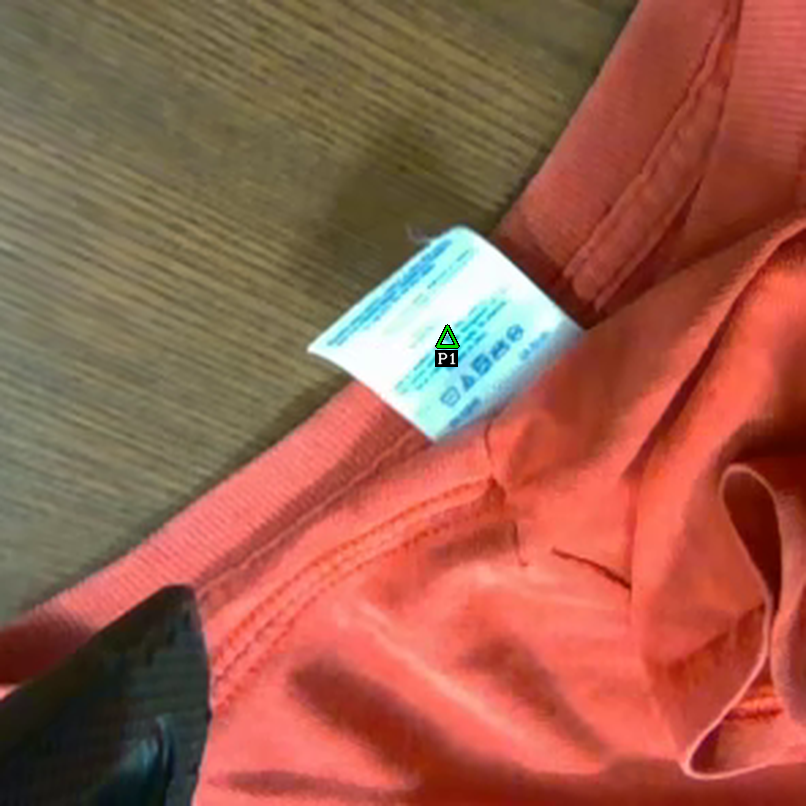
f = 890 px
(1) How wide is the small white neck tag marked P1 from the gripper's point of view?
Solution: roughly 3.3 cm
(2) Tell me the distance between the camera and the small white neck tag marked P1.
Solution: roughly 15.4 cm
